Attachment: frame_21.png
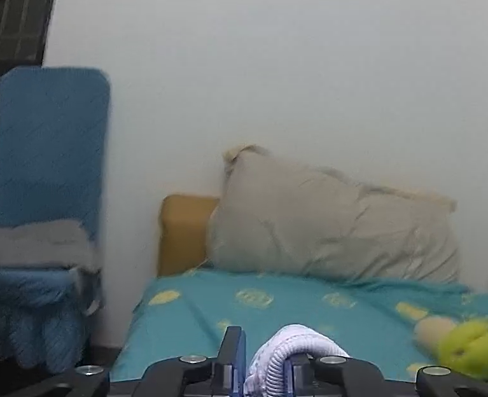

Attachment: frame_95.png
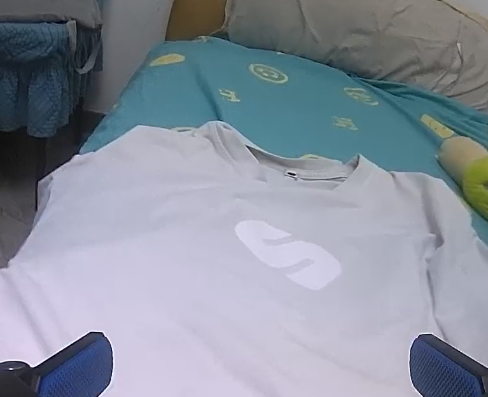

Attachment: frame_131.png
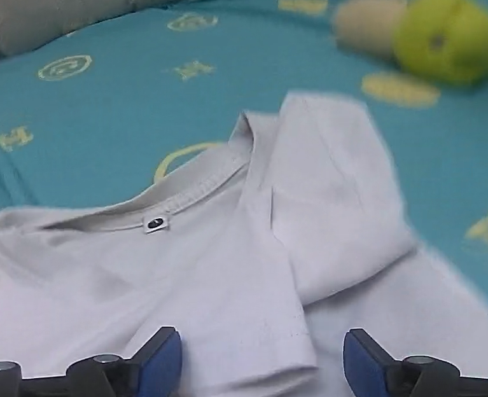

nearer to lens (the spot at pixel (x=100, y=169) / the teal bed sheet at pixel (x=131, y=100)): spot at pixel (x=100, y=169)
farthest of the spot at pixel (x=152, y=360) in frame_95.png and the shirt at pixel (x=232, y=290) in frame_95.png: shirt at pixel (x=232, y=290) in frame_95.png
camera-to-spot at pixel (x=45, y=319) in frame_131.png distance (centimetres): 19
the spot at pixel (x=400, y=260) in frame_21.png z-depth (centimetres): 117
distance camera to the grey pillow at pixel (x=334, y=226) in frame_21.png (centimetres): 119
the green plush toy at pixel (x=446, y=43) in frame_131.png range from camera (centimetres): 39
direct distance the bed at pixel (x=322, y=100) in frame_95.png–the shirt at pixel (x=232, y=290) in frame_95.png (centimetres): 57
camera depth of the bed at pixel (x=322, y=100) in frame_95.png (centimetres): 84
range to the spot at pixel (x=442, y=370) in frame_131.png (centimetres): 9
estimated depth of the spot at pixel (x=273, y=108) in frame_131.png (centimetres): 36
